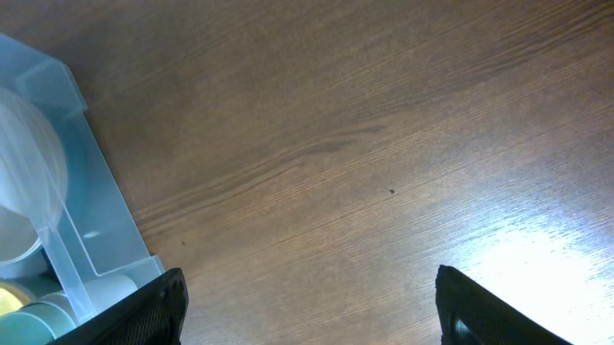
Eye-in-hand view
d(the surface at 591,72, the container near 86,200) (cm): 56
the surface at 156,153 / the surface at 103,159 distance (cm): 7
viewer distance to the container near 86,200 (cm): 34
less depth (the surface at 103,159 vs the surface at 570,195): surface at 570,195
